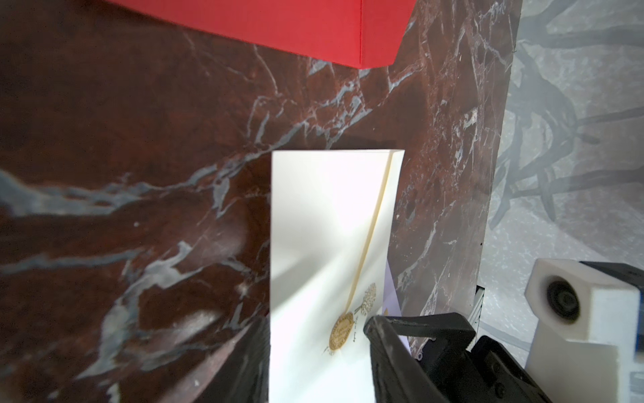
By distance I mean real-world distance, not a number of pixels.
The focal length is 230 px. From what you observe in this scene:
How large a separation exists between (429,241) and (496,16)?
267 millimetres

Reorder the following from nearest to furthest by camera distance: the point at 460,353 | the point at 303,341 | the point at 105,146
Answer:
1. the point at 105,146
2. the point at 303,341
3. the point at 460,353

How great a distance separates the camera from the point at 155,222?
7.1 cm

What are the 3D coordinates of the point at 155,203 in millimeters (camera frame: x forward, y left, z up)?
(70, 51, -1)

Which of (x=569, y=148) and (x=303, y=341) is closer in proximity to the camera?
(x=303, y=341)

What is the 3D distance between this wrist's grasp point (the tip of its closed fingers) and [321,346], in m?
0.05

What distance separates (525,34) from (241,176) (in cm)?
58.8

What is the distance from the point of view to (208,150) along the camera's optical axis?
0.257ft

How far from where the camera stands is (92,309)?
0.06 meters

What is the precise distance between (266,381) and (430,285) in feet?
0.78

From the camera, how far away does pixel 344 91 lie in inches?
4.66

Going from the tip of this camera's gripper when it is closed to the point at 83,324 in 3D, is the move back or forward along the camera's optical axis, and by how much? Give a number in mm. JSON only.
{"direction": "back", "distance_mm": 32}

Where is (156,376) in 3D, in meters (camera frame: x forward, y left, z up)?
(0.079, 0.057, -0.058)

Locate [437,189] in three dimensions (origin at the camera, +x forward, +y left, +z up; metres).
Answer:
(0.235, -0.122, 0.011)

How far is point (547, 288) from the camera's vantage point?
0.412 feet

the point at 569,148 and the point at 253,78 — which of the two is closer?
the point at 253,78

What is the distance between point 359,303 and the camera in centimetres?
15.8

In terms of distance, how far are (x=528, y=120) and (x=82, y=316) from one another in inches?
24.52

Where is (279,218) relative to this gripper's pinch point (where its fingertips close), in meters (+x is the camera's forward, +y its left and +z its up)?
(0.005, 0.018, 0.043)

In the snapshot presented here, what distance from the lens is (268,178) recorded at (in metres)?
0.10

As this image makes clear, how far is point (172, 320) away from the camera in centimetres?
7.9

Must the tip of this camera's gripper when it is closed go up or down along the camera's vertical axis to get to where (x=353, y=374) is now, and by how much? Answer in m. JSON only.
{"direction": "down", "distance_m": 0.073}

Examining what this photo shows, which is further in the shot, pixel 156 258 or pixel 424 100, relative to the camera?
pixel 424 100

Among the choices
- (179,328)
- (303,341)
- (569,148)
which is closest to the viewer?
(179,328)

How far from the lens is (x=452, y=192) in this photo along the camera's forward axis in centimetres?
26.9

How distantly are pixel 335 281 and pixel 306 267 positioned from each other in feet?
0.09

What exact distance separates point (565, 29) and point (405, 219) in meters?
0.48
